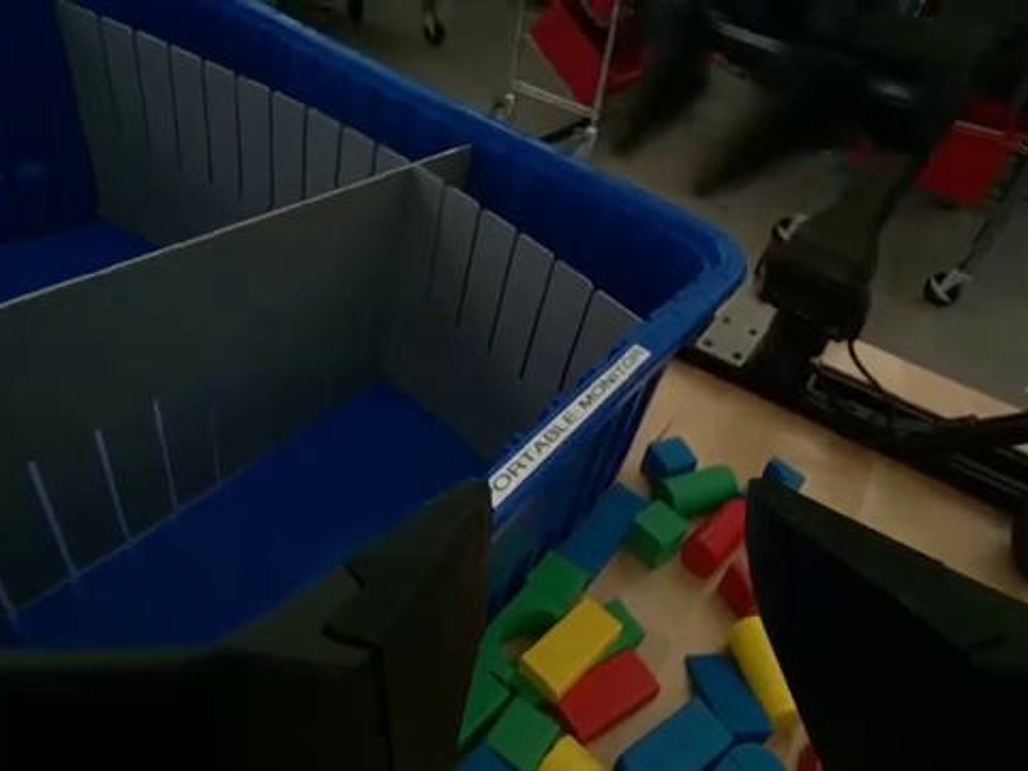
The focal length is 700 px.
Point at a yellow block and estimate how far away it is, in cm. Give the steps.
Location: (564, 654)
Edge pixels: (551, 627), (588, 666)
Size in the image = √((588 − 551)² + (666 − 627)²) = 54 px
Actual size ≈ 3.0 cm
Distance from the camera = focal length × actual size ÷ size in the image = 700 × 3.0 ÷ 54 = 38.9 cm
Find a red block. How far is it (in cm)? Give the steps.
Location: (611, 692)
Edge pixels: (590, 673), (622, 718)
Size in the image = √((622 − 590)² + (718 − 673)²) = 55 px
Actual size ≈ 3.0 cm
Distance from the camera = focal length × actual size ÷ size in the image = 700 × 3.0 ÷ 55 = 38.2 cm
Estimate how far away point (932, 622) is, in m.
0.063
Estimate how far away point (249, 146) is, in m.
0.519
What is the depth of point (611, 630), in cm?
41.0
